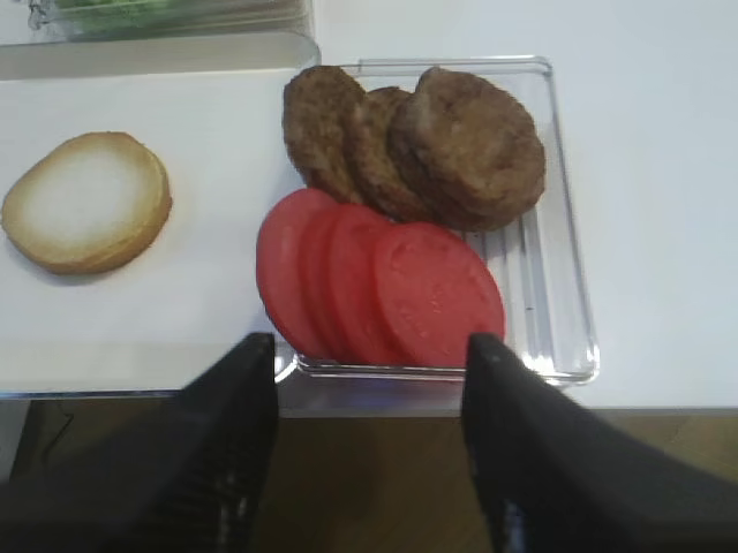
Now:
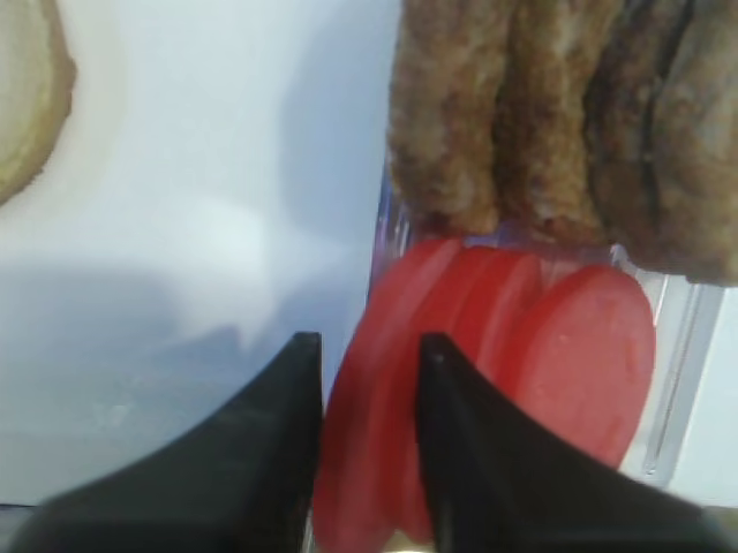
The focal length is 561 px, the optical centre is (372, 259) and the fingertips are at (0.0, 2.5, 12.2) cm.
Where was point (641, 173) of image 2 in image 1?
[411, 156]
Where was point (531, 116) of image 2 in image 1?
[353, 142]
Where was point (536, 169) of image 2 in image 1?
[360, 159]
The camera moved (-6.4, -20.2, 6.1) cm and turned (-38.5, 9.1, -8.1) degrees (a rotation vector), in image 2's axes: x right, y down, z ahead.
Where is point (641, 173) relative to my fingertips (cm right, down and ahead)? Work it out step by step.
Same point in image 1: (411, 156)
Lens distortion: small
With the camera's turn undone = (411, 156) rotated by (38.5, -9.1, 8.1) degrees = (373, -379)
Parallax in y = -379 - 173 = -552 px
Pixels from centre = -379 - 259 = -638 px
Depth = (focal length · move down - pixels from centre · move ahead) / parallax = (561 · (-20.2) - (-638) · 6.1) / (-552) = (-11332.2 - (-3891.8)) / (-552) = -7440.4 / (-552) = 13.5 cm
Right of the camera = (x - centre x) · depth / focal length = (641 - 372) · 13.5 / 561 = 6.5 cm
Down from the camera = (y - centre y) · depth / focal length = (173 - 259) · 13.5 / 561 = -2.1 cm
From the fingertips = (right, down, depth) - fingertips = (6.5, -2.1, 13.5) - (0.0, 2.5, 12.2) = (6.5, -4.6, 1.3) cm
Is that point where the fingertips would close? no
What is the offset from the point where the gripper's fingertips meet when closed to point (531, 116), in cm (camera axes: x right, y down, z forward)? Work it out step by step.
Same point in image 1: (353, 142)
Lens distortion: small
With the camera's turn undone = (353, 142) rotated by (38.5, -9.1, 8.1) degrees = (288, -438)
Parallax in y = -438 - 116 = -554 px
Pixels from centre = -438 - 259 = -697 px
Depth = (focal length · move down - pixels from centre · move ahead) / parallax = (561 · (-20.2) - (-697) · 6.1) / (-554) = (-11332.2 - (-4251.7)) / (-554) = -7080.5 / (-554) = 12.8 cm
Right of the camera = (x - centre x) · depth / focal length = (531 - 372) · 12.8 / 561 = 3.6 cm
Down from the camera = (y - centre y) · depth / focal length = (116 - 259) · 12.8 / 561 = -3.3 cm
From the fingertips = (right, down, depth) - fingertips = (3.6, -3.3, 12.8) - (0.0, 2.5, 12.2) = (3.6, -5.8, 0.6) cm
Is that point where the fingertips would close? no
